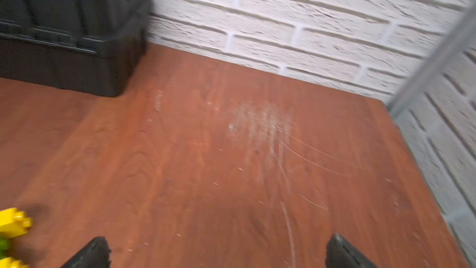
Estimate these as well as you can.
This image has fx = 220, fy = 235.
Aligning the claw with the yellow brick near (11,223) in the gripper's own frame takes 212 millimetres left and 98 millimetres down.
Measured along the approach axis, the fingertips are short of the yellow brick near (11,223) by 94 millimetres.
